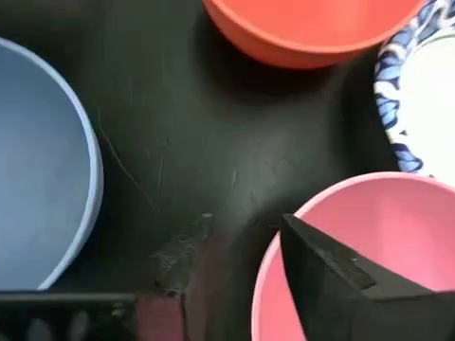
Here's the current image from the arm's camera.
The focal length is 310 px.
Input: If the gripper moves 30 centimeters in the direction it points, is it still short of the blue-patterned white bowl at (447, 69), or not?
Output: No
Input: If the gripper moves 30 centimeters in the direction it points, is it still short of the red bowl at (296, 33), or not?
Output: No
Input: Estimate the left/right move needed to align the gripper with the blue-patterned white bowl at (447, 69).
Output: Should be 17 centimeters to the right.
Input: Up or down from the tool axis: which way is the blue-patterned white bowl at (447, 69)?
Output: You'd move up.
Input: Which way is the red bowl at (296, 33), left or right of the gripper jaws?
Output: Right, as far as I can tell.
